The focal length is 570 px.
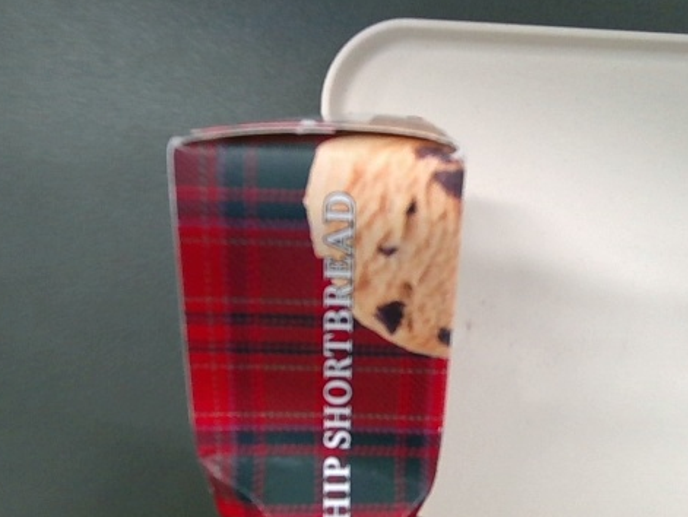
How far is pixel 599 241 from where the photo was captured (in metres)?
0.278

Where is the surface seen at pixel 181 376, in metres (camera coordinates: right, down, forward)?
(-0.079, 0.058, 0.278)

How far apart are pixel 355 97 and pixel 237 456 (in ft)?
0.685

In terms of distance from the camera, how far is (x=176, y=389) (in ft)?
0.915

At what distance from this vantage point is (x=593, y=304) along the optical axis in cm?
28.1

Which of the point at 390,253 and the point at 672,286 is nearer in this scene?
the point at 390,253

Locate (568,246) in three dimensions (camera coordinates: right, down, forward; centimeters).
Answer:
(11.2, -0.6, 27.7)

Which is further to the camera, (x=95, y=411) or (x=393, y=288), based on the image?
(x=95, y=411)

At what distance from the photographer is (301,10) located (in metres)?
0.262

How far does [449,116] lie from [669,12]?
0.116m

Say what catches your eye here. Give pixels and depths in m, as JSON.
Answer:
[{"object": "long narrow red tartan carton", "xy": [320, 383], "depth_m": 0.085}]

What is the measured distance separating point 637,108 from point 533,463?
18.6cm

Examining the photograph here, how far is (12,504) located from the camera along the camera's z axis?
28.3 cm

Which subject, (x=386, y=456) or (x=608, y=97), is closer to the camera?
(x=386, y=456)

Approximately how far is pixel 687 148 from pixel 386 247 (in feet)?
0.850

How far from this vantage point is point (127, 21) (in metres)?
0.260

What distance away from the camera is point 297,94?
0.872 feet

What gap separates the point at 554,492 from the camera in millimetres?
289
